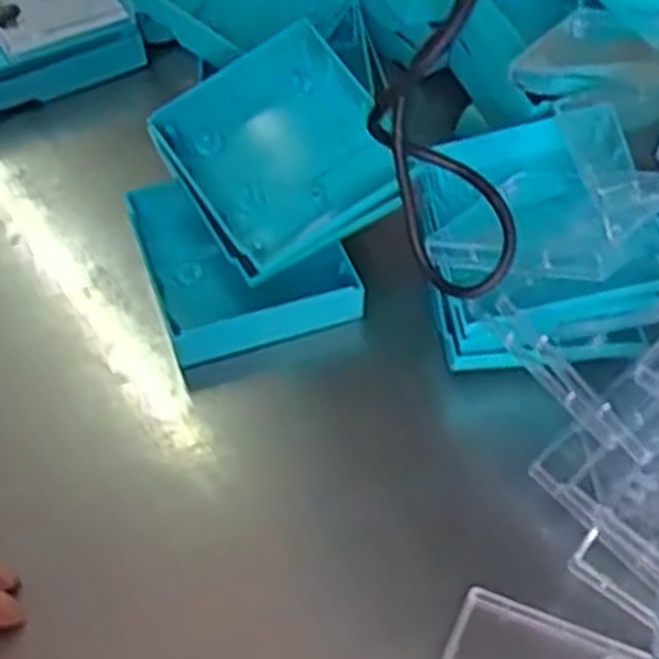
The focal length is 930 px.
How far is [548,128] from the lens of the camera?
0.493 meters

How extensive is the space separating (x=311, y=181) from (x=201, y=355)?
0.356 ft

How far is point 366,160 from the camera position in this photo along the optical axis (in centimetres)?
50.8

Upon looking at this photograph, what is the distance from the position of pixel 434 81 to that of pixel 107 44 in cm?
20.7

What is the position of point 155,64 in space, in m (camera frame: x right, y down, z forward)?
(-0.113, -0.172, 0.641)

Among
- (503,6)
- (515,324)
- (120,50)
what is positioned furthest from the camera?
(120,50)

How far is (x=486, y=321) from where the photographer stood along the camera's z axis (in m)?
0.439

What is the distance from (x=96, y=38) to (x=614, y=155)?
1.077 ft

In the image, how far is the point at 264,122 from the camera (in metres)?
0.536

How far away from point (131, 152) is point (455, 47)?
0.213 m

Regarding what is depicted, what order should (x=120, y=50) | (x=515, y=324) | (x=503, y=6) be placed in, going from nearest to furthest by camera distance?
1. (x=515, y=324)
2. (x=503, y=6)
3. (x=120, y=50)

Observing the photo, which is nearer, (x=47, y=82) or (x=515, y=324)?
(x=515, y=324)

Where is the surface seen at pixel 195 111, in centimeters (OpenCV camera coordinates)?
(-7.1, -11.6, 52.3)

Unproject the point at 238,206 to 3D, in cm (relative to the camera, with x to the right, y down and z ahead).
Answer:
(-4.7, -6.3, 49.9)

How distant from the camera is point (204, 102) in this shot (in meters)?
0.522

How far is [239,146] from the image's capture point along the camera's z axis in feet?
1.732

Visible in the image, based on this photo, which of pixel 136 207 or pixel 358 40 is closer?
pixel 136 207

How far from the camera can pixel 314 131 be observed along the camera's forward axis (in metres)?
0.523

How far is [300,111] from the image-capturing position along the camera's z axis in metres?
0.530

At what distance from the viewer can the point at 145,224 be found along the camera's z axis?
0.536m

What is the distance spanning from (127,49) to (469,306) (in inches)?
12.32

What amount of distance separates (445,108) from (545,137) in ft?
0.384

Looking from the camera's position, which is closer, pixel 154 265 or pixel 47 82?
pixel 154 265
